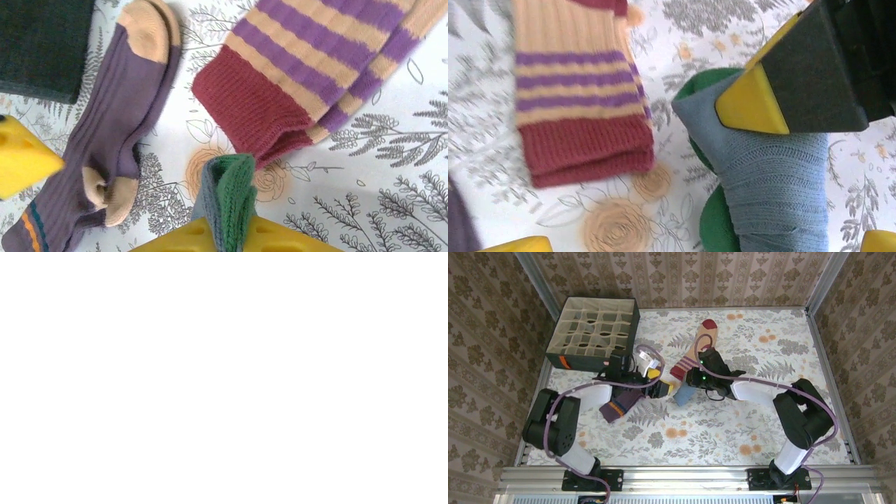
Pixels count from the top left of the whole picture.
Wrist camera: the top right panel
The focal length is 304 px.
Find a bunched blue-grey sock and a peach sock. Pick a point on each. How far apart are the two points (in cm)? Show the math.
Bunched blue-grey sock: at (782, 200), depth ~ 14.5 cm
Peach sock: at (575, 83), depth ~ 21.4 cm
Gap in the image plane ~ 14.4 cm
Depth gap = 21.4 - 14.5 = 6.9 cm
Total distance = sqrt(gap in the image plane**2 + depth gap**2) = sqrt(14.4**2 + 6.9**2) = 16.0 cm
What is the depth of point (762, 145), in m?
0.15
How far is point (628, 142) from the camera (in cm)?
19.0
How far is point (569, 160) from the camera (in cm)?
17.7
